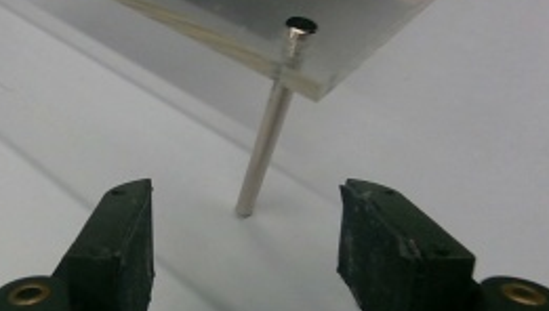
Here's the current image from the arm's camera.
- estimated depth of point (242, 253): 14.8 cm
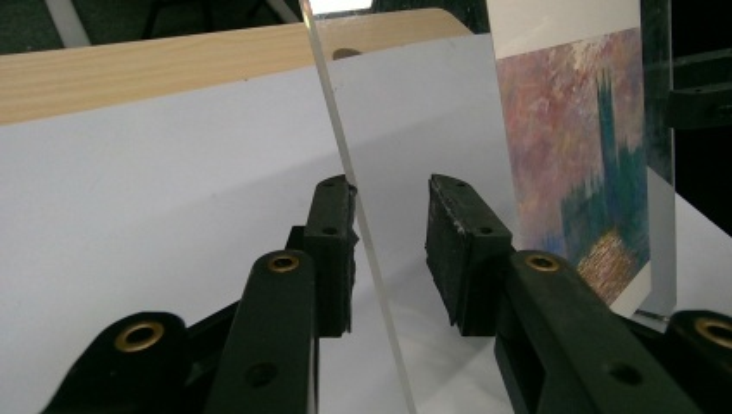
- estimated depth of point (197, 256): 24.6 cm
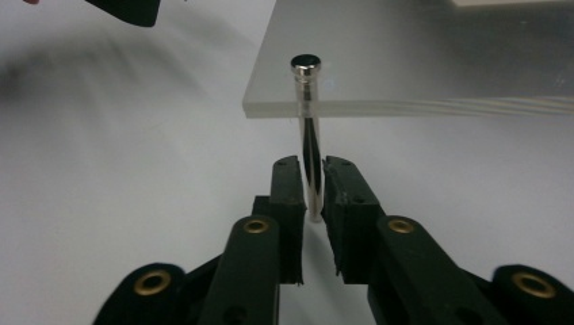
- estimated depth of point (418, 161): 13.8 cm
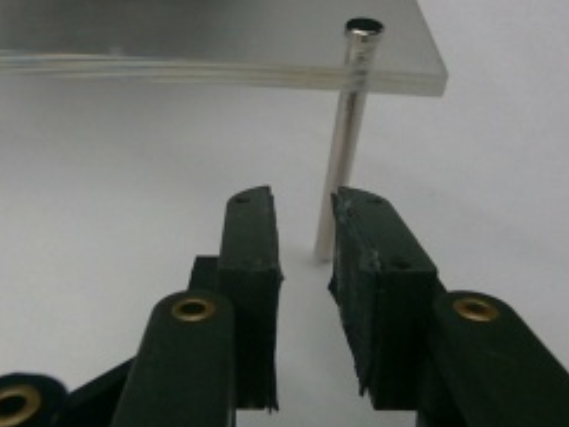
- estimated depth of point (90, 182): 17.5 cm
